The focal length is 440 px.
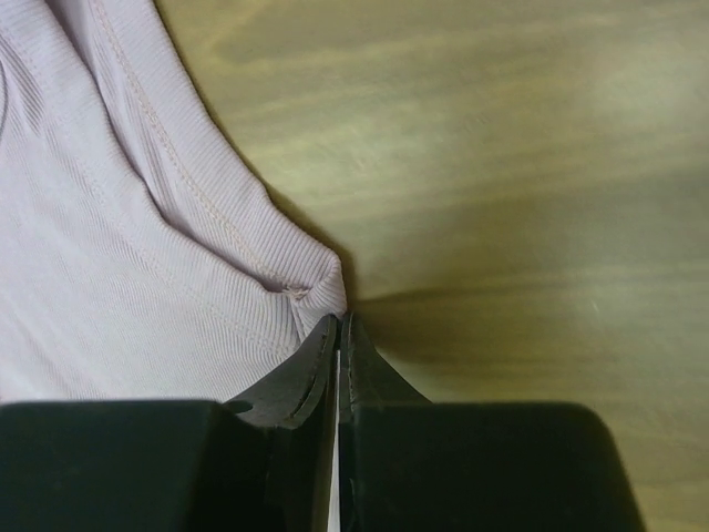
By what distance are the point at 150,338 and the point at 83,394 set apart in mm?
63

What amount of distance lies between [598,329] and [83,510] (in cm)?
12.9

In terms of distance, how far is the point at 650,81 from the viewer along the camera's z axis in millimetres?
103

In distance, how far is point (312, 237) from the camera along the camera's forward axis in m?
0.15

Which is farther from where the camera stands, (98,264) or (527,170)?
(98,264)

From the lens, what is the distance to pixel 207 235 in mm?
158

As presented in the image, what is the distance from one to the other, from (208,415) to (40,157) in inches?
7.40

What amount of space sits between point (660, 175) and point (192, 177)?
0.14m

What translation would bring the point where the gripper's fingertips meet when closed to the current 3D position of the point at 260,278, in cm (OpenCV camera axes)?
(-2.9, -1.6, 0.6)

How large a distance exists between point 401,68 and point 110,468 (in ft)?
0.39

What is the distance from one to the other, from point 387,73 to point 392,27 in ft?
0.04

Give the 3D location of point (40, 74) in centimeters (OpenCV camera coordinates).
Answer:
(-11.7, -7.2, 16.0)

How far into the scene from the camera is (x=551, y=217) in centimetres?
11.9

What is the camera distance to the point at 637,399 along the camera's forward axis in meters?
0.13

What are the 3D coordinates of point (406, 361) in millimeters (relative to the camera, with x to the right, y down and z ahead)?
(17, 31, 148)

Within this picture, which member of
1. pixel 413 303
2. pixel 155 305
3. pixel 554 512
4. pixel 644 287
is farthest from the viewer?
pixel 155 305

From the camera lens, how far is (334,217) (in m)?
0.14

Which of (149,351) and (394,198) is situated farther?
(149,351)

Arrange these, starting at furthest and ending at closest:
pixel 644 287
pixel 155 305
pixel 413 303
pixel 155 305
pixel 413 303
pixel 644 287

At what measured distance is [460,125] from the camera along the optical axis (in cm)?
12.0

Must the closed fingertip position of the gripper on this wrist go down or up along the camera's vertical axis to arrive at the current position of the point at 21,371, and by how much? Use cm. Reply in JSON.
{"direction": "down", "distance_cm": 3.5}

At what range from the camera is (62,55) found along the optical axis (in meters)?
0.15

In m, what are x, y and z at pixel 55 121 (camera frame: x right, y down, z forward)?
(-0.114, -0.056, 0.164)

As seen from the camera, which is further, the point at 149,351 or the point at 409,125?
the point at 149,351

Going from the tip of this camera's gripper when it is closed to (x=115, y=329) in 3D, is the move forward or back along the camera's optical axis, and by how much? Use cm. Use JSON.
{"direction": "forward", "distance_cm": 4.4}

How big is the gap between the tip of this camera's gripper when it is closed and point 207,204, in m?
0.06

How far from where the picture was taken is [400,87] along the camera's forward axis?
4.81 inches
